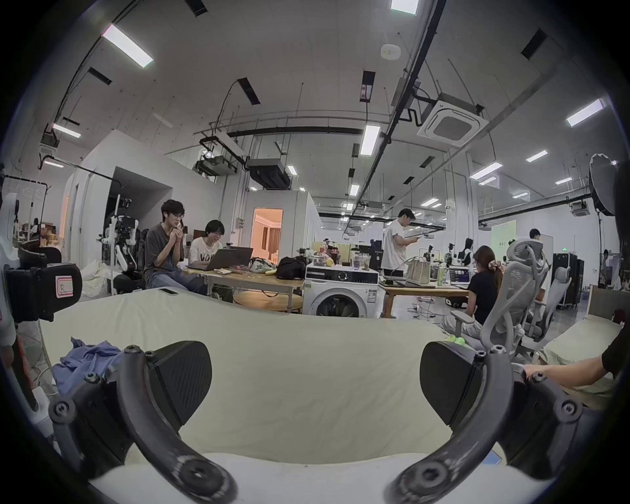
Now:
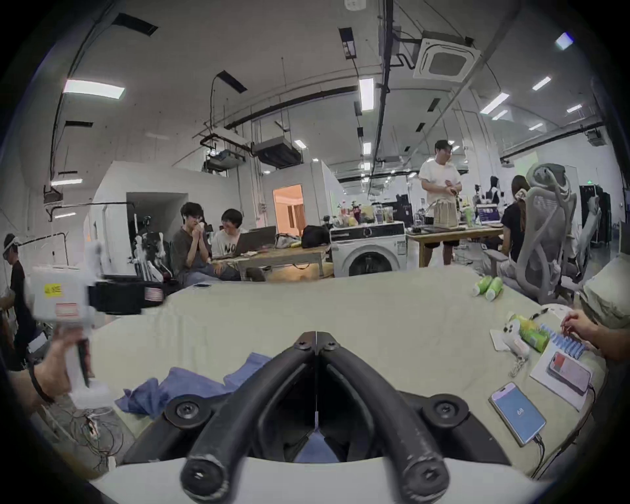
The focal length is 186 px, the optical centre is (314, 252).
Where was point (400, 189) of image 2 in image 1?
[375, 234]
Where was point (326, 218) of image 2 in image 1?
[302, 250]
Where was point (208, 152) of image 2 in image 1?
[204, 152]
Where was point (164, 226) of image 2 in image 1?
[140, 213]
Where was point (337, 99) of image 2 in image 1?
[339, 137]
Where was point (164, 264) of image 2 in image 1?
[131, 253]
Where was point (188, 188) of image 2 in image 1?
[174, 183]
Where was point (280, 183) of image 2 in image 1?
[263, 203]
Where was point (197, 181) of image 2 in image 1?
[184, 178]
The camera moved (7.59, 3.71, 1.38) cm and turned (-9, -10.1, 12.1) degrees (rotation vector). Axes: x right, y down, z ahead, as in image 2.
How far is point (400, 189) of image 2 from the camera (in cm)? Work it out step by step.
Match in image 1: (375, 234)
Lens distortion: too large to triangulate
Depth ≈ 751.2 cm
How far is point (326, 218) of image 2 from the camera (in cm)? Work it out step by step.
Match in image 1: (302, 250)
Lens distortion: small
Without the rotation = (302, 250) rotated by (9, 10.1, -12.1) degrees = (331, 220)
Parallax in x = 331 - 326 = 5 px, too small to triangulate
Depth ≈ 279.1 cm
